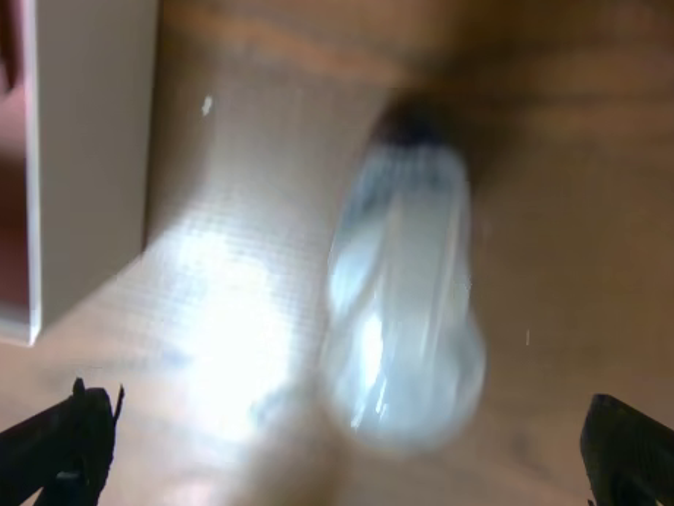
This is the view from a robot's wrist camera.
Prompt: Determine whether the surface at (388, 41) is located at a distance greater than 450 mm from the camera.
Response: no

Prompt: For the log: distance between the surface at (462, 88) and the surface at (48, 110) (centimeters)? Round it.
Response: about 18 cm

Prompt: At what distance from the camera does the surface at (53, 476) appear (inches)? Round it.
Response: about 3 in

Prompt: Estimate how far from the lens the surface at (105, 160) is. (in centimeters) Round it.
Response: about 21 cm

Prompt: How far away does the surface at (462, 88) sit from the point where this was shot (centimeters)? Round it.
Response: about 23 cm

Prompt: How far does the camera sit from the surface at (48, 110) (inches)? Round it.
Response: about 7 in

